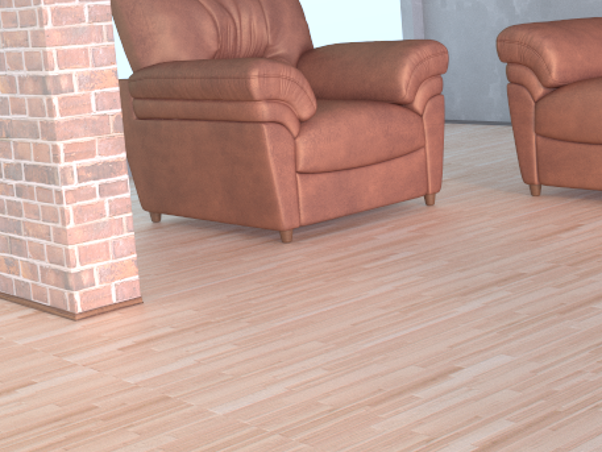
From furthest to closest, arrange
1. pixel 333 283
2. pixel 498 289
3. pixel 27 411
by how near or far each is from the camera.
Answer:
pixel 333 283 > pixel 498 289 > pixel 27 411

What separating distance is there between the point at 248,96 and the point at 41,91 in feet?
2.75

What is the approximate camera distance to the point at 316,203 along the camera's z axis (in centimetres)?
398

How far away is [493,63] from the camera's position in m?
6.67

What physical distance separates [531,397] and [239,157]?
6.13 feet

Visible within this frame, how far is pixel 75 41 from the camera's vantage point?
3.12 m

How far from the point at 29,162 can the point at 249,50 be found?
151 cm

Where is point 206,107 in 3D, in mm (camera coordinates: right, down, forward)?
(-320, -403, 3987)

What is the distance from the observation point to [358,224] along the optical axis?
13.6ft

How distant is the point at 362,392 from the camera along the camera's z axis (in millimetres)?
2422

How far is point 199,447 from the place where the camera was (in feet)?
7.27

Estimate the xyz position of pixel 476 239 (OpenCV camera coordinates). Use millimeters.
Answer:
(566, 43, 3750)

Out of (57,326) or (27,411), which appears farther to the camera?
(57,326)

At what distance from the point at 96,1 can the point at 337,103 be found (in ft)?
3.97

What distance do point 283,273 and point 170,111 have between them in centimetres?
93

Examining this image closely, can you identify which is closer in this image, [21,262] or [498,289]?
[498,289]

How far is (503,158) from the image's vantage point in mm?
5408

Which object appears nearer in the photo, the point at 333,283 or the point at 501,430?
the point at 501,430

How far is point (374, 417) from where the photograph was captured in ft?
7.47

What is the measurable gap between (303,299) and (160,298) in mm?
435

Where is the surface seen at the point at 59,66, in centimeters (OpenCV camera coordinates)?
(-63, -42, 310)

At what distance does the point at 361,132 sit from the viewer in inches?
160

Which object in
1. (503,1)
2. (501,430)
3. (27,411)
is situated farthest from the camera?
(503,1)
